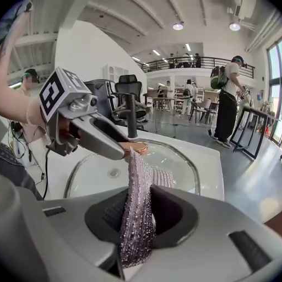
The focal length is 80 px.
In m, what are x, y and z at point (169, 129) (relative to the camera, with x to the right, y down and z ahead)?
(0.652, -0.257, 1.803)

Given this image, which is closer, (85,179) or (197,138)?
(85,179)

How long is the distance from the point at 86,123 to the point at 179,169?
215mm

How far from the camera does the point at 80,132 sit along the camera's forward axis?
0.355 ft

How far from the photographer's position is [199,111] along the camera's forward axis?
214.3 cm

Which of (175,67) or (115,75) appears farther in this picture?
(175,67)

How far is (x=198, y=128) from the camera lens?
192.3cm

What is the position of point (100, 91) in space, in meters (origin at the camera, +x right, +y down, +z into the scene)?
(-0.663, -0.823, 1.189)

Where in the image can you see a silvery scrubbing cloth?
(139, 214)

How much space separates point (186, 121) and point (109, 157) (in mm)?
2806

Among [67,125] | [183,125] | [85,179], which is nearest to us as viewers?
[67,125]

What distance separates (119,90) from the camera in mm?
1429

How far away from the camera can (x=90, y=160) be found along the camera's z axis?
0.226m

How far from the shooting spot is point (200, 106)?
2012 mm

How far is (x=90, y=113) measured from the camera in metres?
0.146

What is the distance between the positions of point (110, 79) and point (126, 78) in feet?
4.394

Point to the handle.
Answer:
(134, 147)

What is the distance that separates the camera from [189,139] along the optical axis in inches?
54.98

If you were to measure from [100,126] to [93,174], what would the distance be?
0.387 feet
